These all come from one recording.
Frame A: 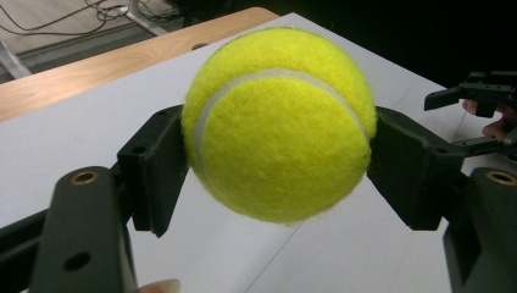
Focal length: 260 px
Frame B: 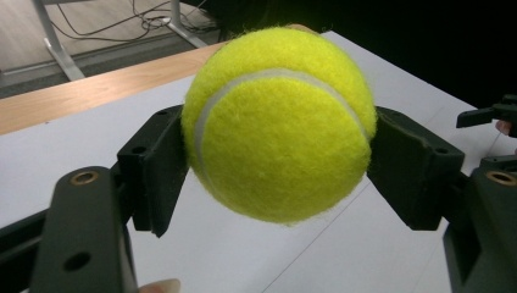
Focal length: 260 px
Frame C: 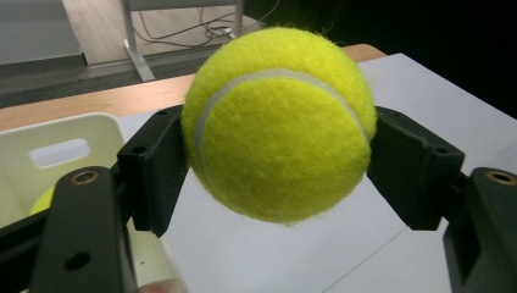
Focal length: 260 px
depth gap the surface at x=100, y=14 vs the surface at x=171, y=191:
78 in
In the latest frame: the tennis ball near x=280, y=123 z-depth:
3 in
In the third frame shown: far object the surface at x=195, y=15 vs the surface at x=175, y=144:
The surface at x=195, y=15
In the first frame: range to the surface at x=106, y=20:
72 in
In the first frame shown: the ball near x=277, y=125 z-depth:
3 in
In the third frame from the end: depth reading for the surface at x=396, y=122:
3 in
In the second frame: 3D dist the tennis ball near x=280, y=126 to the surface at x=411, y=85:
22 in
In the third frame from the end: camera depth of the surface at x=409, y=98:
17 in
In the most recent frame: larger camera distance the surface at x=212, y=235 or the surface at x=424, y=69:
The surface at x=424, y=69
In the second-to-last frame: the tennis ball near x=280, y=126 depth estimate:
3 in
